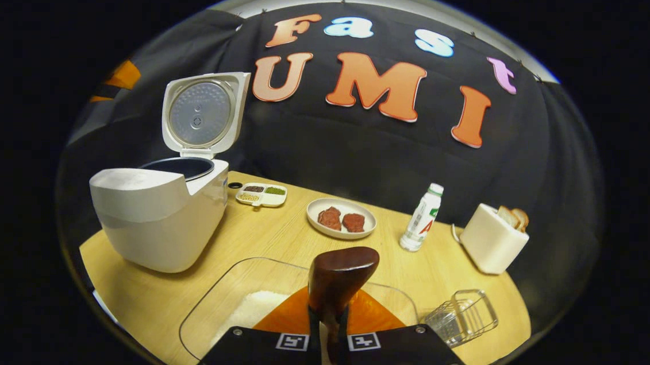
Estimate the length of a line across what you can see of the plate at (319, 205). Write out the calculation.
Physical size: about 22.5 cm
Opposite edges: (306, 207), (373, 229)
Apparent size = sqrt((373 - 306)^2 + (229 - 207)^2) = 71 px
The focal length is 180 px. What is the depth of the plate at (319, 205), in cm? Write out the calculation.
Distance from the camera = focal length * physical size / apparent size = 180 * 22.5 / 71 = 57.0 cm
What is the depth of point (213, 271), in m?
0.291
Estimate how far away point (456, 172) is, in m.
0.675
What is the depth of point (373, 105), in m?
0.654
